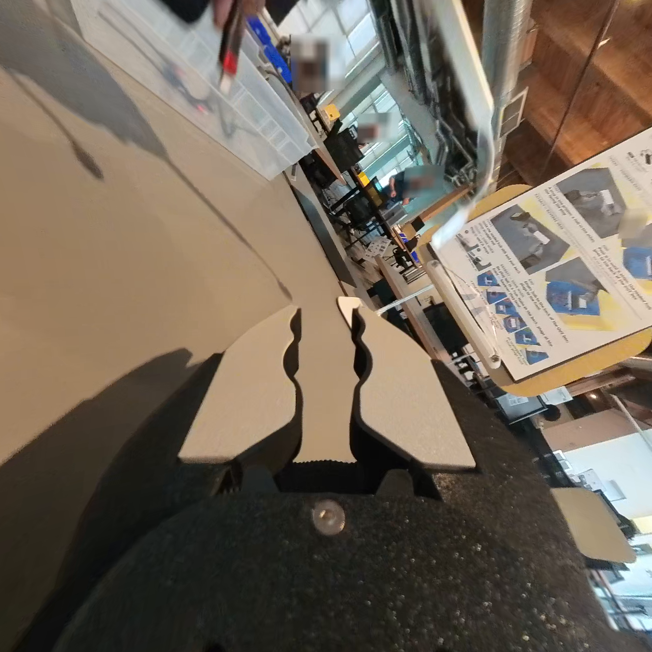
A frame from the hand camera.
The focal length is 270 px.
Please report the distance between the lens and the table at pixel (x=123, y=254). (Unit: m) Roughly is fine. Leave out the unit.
0.17
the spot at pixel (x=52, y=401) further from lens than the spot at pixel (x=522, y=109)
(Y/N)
N.
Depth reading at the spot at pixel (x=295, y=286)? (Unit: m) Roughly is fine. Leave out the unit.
0.36
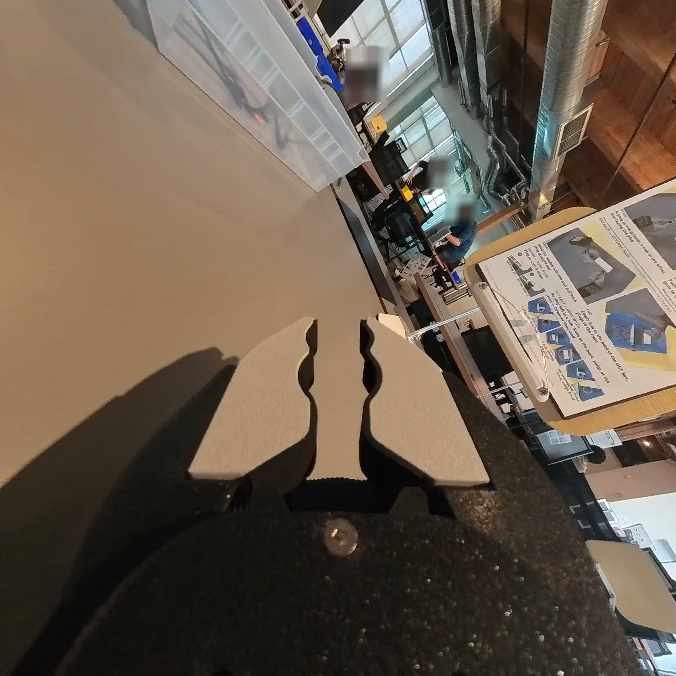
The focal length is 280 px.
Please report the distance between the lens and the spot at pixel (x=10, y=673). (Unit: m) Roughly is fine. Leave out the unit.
0.07
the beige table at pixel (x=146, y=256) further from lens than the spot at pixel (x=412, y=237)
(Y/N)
N.
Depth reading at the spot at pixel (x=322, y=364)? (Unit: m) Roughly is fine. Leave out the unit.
0.26
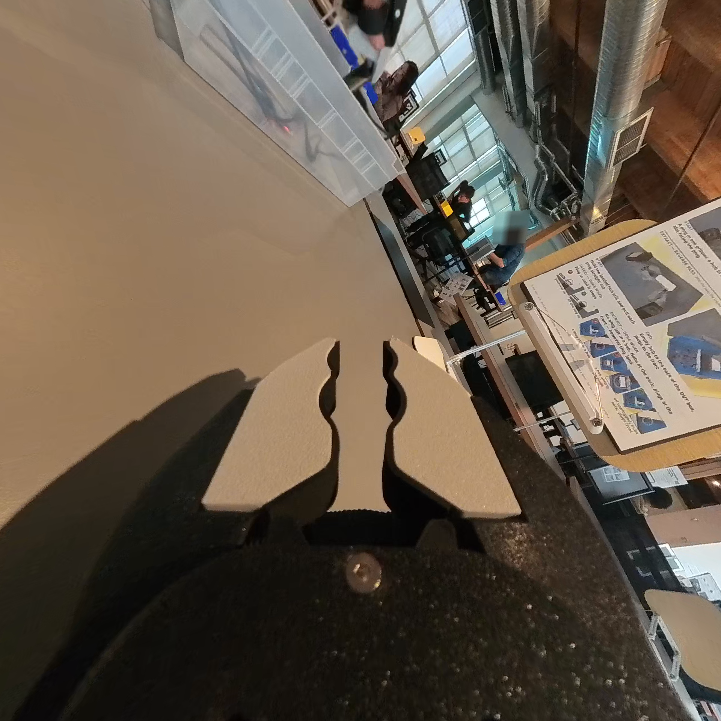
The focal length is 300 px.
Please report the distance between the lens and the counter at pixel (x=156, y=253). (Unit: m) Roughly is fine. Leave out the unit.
0.16
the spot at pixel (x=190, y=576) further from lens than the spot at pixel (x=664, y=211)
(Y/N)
N.
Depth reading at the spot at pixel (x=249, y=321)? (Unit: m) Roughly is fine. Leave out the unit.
0.20
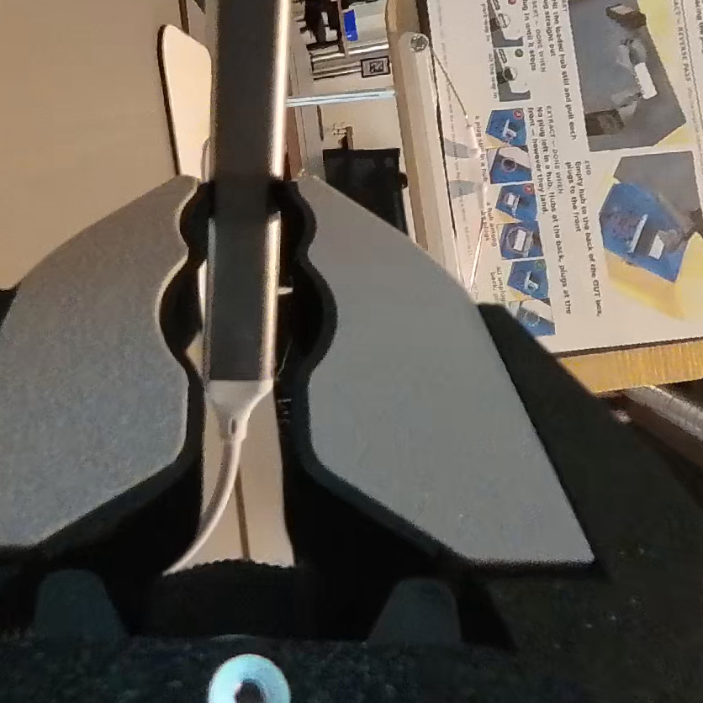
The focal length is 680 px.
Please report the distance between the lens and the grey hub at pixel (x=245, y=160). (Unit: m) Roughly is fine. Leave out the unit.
0.13
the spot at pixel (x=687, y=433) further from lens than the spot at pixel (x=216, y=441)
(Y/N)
Y.
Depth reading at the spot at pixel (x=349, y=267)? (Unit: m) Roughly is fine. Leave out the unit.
0.10
